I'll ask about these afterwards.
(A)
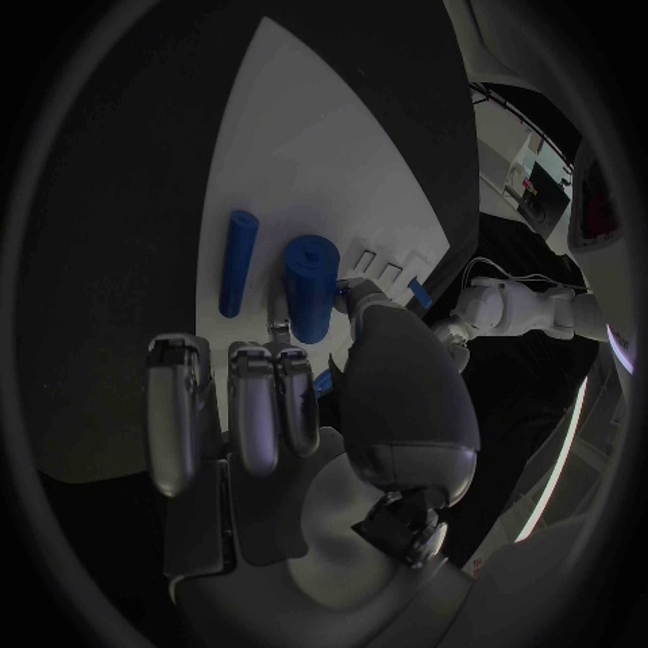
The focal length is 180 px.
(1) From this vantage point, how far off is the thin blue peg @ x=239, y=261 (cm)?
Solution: From where the picture was taken, the thin blue peg @ x=239, y=261 is about 8.0 cm away.
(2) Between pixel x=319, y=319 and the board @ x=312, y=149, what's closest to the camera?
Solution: Of pixel x=319, y=319 and the board @ x=312, y=149, the lower depth value goes to the board @ x=312, y=149.
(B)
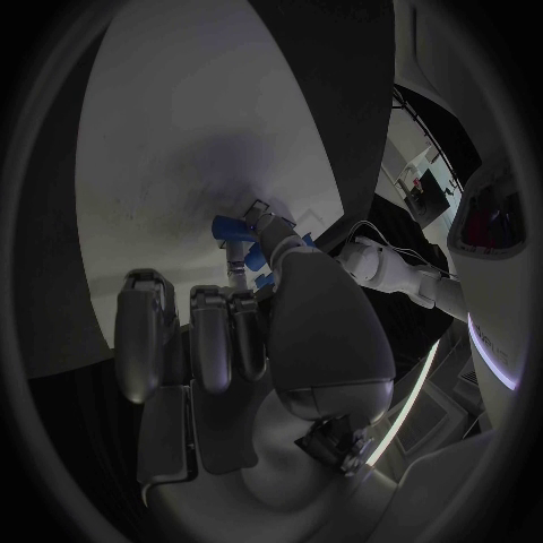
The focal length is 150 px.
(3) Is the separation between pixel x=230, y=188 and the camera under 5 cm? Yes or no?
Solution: no
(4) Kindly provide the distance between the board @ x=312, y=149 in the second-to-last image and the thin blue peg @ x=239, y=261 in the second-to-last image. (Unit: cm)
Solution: The board @ x=312, y=149 in the second-to-last image and the thin blue peg @ x=239, y=261 in the second-to-last image sit about 5.8 cm from each other.
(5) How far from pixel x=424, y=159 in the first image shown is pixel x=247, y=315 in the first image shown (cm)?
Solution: As the crow flies, pixel x=247, y=315 in the first image shown to pixel x=424, y=159 in the first image shown is 17.9 cm.
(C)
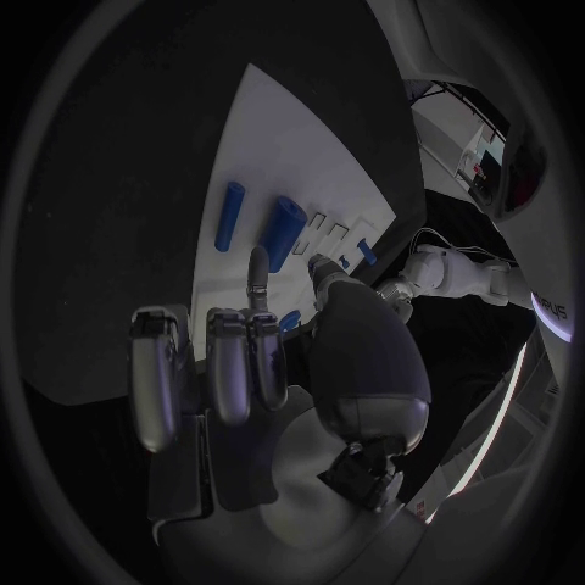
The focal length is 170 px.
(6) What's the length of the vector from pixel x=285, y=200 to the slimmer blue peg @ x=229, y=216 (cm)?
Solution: From pixel x=285, y=200 to the slimmer blue peg @ x=229, y=216 it is 5.4 cm.
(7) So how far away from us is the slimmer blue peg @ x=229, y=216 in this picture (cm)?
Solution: Measured from the camera, the slimmer blue peg @ x=229, y=216 is 11.8 cm away.
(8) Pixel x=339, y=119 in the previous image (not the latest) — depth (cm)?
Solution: The range from the camera to pixel x=339, y=119 in the previous image (not the latest) is 9.9 cm.
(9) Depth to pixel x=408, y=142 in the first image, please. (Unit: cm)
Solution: Seen from the camera, pixel x=408, y=142 in the first image lies at a depth of 9.7 cm.
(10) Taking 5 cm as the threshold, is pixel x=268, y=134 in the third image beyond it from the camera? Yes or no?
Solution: yes
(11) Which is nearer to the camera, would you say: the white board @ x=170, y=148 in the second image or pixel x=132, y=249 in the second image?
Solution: Of pixel x=132, y=249 in the second image and the white board @ x=170, y=148 in the second image, the one nearer the lens is the white board @ x=170, y=148 in the second image.
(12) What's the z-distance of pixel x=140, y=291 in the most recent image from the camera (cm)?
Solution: From the lens, pixel x=140, y=291 in the most recent image is about 13.0 cm away.
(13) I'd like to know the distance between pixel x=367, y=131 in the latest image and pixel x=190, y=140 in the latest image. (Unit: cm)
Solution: The vector from pixel x=367, y=131 in the latest image to pixel x=190, y=140 in the latest image has a length of 17.1 cm.
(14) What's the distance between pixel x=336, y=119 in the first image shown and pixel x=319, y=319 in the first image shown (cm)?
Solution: A straight line from pixel x=336, y=119 in the first image shown to pixel x=319, y=319 in the first image shown would be 9.6 cm long.
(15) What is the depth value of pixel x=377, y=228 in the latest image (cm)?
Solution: Measured from the camera, pixel x=377, y=228 in the latest image is 31.1 cm away.
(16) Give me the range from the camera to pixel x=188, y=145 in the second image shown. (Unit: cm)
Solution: The camera is separated from pixel x=188, y=145 in the second image shown by 6.5 cm.
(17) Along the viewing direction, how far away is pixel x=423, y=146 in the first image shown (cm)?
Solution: The camera depth at pixel x=423, y=146 in the first image shown is 10.5 cm.
